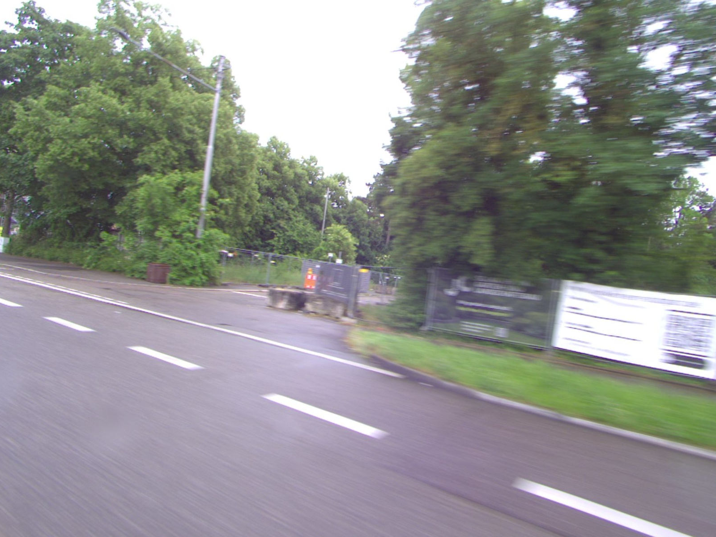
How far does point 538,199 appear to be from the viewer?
1128 centimetres

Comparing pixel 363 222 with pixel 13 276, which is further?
pixel 363 222

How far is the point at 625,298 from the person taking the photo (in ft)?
34.6

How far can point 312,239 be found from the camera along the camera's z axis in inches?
1892

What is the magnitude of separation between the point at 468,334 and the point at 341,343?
4.19 meters

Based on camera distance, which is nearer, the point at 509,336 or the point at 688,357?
the point at 688,357

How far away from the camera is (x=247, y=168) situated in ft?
101

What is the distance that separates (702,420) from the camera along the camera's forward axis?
585cm

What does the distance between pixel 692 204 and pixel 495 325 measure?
20.6 ft

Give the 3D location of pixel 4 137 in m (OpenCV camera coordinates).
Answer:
(-19.84, -7.06, 25.71)

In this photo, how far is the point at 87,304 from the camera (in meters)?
11.3

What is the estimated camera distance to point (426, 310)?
43.9 feet

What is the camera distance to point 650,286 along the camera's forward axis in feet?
38.3

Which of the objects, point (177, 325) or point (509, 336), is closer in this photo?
point (177, 325)

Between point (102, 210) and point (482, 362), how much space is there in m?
25.6

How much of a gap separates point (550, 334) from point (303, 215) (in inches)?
1770

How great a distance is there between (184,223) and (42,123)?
26.4 feet

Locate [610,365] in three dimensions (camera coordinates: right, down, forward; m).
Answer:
(6.16, 2.28, 10.50)

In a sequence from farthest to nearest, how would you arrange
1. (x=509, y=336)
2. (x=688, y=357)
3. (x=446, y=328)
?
(x=446, y=328)
(x=509, y=336)
(x=688, y=357)

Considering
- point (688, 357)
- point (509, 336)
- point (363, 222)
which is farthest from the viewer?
point (363, 222)

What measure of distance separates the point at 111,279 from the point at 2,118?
15167 mm

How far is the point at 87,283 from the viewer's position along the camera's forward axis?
1716 centimetres

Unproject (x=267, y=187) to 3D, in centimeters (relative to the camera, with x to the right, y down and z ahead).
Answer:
(-976, -842, 4833)
